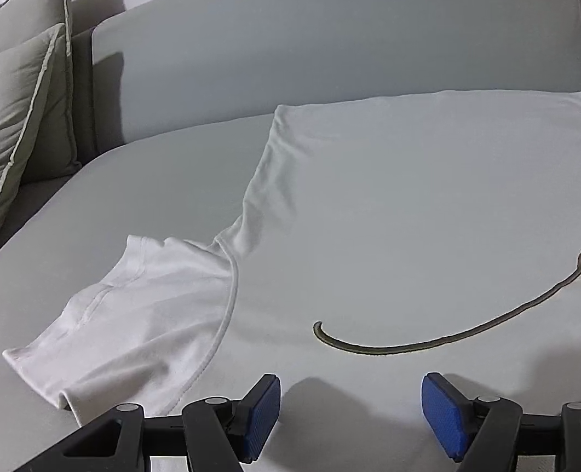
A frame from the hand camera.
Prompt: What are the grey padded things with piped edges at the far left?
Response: They look like sofa cushions.

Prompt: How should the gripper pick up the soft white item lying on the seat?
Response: Pinch a raised fold and lift gently

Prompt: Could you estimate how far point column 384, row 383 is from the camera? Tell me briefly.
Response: Looks like 16.9 centimetres.

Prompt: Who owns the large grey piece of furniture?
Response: I can't tell from the photo who owns it.

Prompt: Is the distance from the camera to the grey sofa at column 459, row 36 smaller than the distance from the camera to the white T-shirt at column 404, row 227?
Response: No

